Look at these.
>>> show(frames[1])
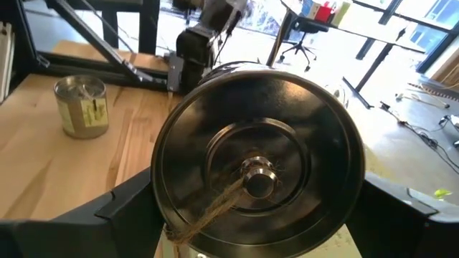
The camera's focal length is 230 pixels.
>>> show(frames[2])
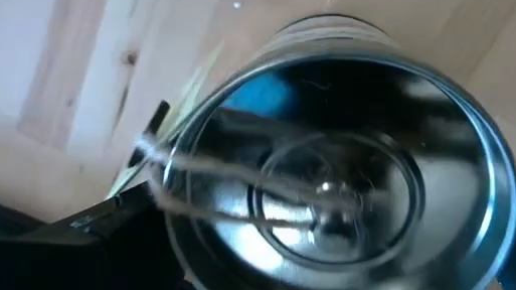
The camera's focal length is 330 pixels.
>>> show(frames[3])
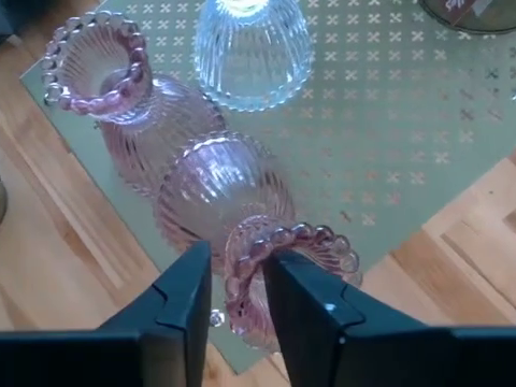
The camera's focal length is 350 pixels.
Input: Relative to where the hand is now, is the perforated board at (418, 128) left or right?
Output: right
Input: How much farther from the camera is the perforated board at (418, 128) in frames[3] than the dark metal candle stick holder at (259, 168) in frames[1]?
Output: 0.103 m
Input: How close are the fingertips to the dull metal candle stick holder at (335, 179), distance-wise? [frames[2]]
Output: ~0.034 m
